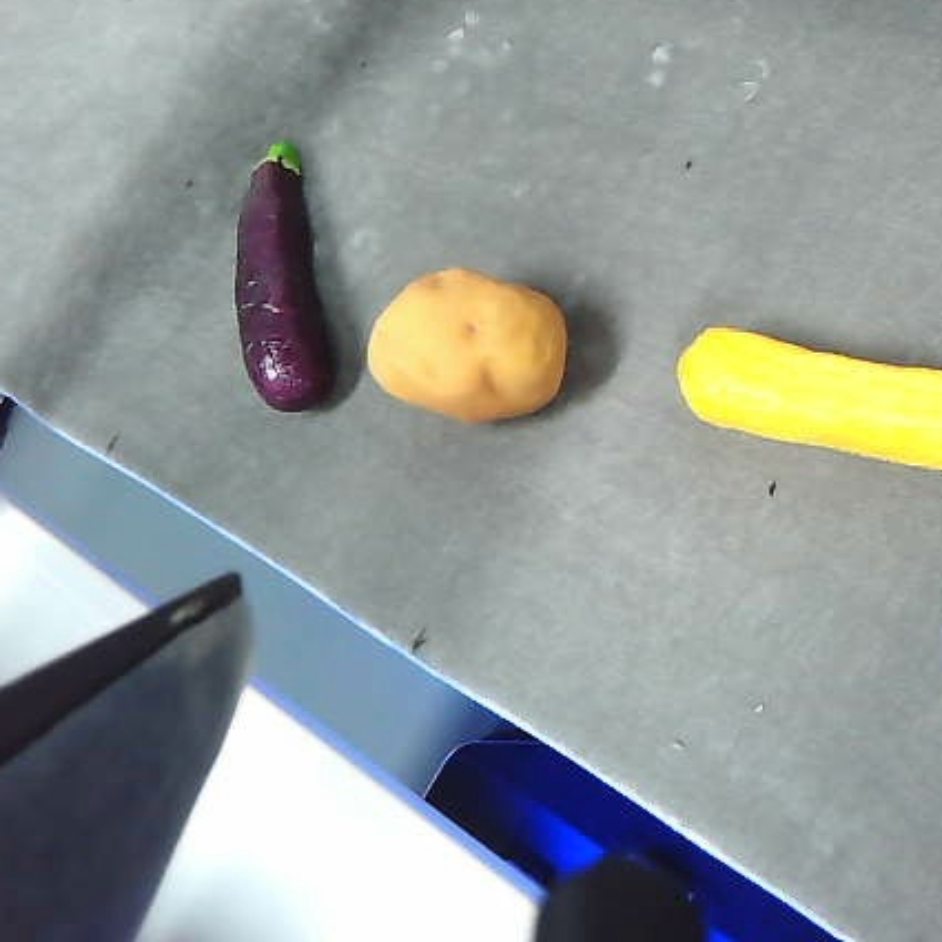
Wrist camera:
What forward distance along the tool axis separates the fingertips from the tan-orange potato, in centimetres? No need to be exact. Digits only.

27

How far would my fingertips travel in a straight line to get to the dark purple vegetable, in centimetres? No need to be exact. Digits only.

39

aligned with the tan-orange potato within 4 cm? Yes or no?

No

